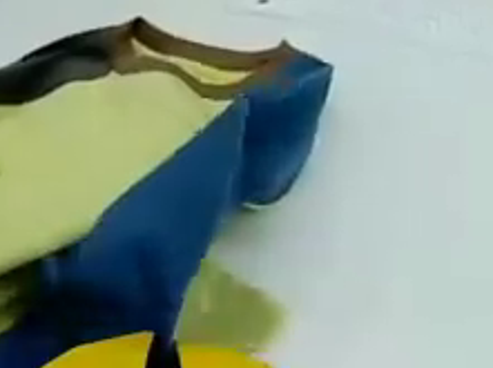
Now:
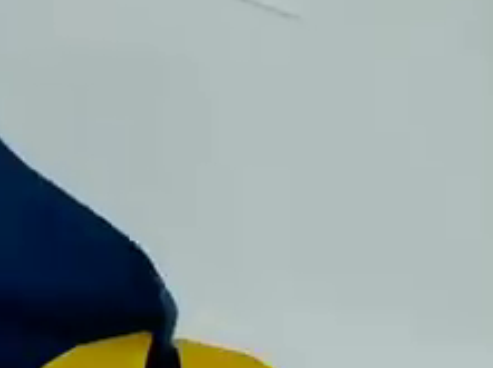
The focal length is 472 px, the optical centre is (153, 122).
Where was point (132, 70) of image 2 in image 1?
[479, 120]
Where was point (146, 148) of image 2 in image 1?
out of view
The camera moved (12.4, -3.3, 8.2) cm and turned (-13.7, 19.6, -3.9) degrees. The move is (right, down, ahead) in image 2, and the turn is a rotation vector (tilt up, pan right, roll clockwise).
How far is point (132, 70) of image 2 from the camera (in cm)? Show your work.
In image 1: (479, 120)
Lens distortion: too large to triangulate
Estimated depth ~ 21.5 cm
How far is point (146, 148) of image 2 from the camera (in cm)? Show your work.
In image 1: out of view, so can't triangulate
Estimated depth ~ 19.1 cm
